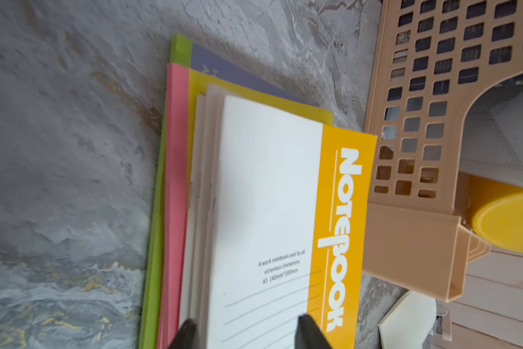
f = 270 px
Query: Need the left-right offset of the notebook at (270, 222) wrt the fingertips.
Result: right by 0.5 inches
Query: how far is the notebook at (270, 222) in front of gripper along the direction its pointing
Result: 2.1 inches
